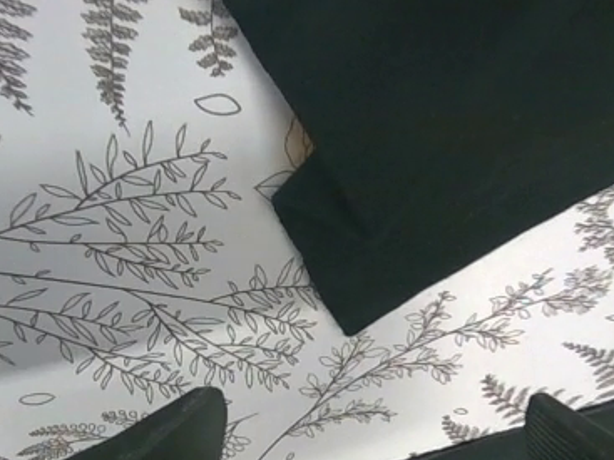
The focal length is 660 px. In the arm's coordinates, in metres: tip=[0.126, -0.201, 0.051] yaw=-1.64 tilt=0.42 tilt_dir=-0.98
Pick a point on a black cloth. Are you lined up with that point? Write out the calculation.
Black cloth: pixel (479, 71)
Where the gripper would land: (327, 318)
Offset right in the picture ≈ 0.039 m
Offset up in the picture ≈ 0.062 m
Picture right, in the arm's axes = (cos(yaw), sin(yaw)) = (cos(-1.64), sin(-1.64)) = (-0.069, -0.998)
Picture up, in the arm's axes = (-sin(yaw), cos(yaw)) = (0.998, -0.069)
Move = offset right × picture right + offset up × picture up = 0.039 × (-0.069, -0.998) + 0.062 × (0.998, -0.069) = (0.059, -0.043) m
Target = tip + move = (0.126, -0.201) + (0.059, -0.043) = (0.185, -0.244) m
Distance to move = √(0.059² + (-0.043)²) = 0.073 m
Lined up (within 0.02 m)? 0.073 ≥ 0.02, so no
